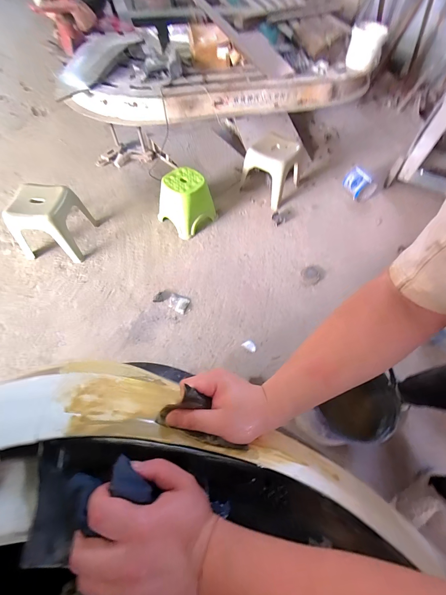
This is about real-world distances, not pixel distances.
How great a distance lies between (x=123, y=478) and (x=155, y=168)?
2.126m

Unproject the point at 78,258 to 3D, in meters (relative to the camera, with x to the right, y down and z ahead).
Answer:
(-0.832, -0.226, 1.514)

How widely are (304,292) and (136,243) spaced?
3.416 ft

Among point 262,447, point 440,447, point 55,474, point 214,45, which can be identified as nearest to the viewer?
point 55,474

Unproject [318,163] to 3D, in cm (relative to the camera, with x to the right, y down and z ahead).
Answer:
(75.6, -106.6, 209.0)

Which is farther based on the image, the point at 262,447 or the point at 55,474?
the point at 262,447

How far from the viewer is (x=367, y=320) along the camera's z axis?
1.097 ft

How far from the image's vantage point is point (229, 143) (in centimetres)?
208.0

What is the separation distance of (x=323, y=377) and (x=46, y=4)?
1.869m

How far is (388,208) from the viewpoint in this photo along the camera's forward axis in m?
1.770

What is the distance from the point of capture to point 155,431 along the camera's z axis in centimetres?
29.4

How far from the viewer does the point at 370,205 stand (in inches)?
71.85

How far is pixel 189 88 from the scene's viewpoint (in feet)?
4.531

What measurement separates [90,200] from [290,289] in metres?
1.422

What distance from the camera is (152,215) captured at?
175.8 centimetres

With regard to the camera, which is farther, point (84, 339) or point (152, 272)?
point (152, 272)

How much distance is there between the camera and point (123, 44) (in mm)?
1433

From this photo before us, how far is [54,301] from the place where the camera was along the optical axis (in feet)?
4.592

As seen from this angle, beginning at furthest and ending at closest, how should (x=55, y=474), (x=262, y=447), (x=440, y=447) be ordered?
1. (x=440, y=447)
2. (x=262, y=447)
3. (x=55, y=474)

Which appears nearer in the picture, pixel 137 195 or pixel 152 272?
pixel 152 272

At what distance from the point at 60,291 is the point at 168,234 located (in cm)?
68.7

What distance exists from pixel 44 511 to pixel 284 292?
4.377 feet

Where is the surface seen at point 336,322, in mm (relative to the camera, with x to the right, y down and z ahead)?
(152, 34, 351)
